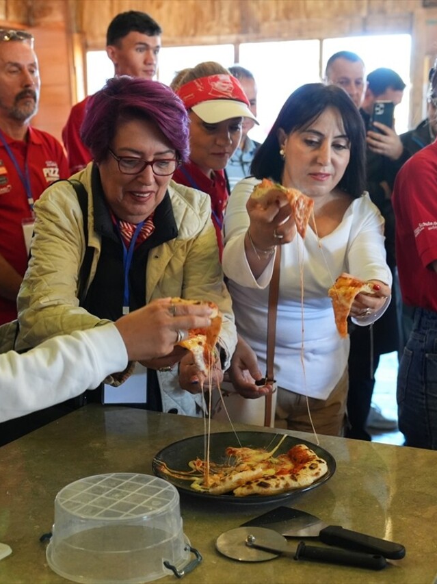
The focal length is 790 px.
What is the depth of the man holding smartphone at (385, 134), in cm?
297.3
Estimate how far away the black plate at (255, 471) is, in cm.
158.0
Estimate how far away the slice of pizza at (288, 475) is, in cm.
140.2
